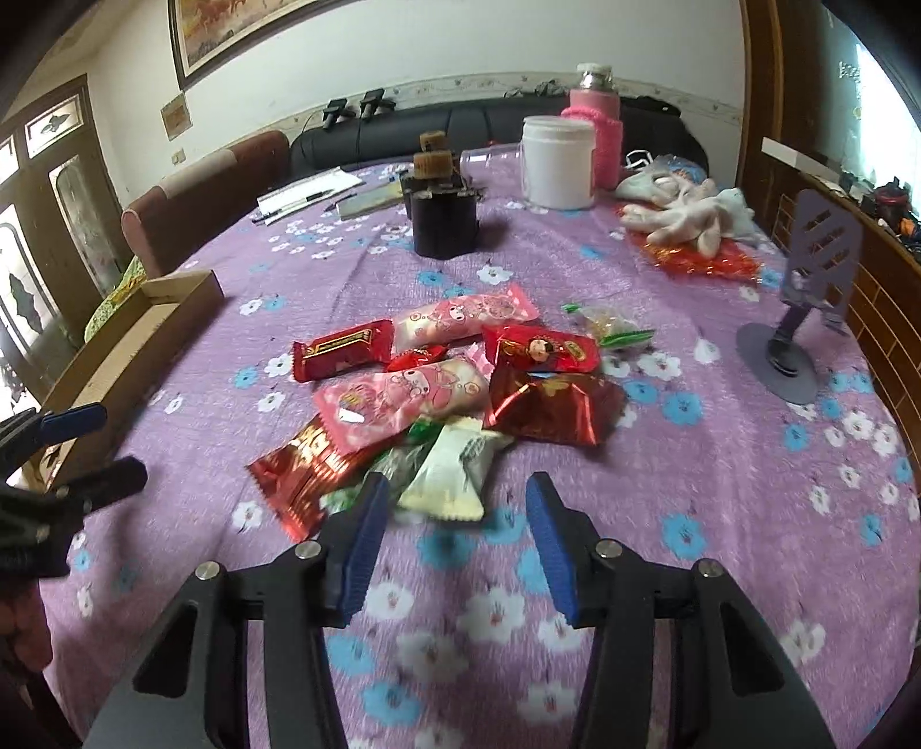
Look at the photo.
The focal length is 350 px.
Q: how big is the edge-on snack packet at <446, 321> lengthwise
a. 257 mm
b. 88 mm
c. 151 mm
A: b
Q: Which is nearest the camera out of the dark red foil pack at <567, 409> and the edge-on snack packet at <446, 321>?
a. the edge-on snack packet
b. the dark red foil pack
A: b
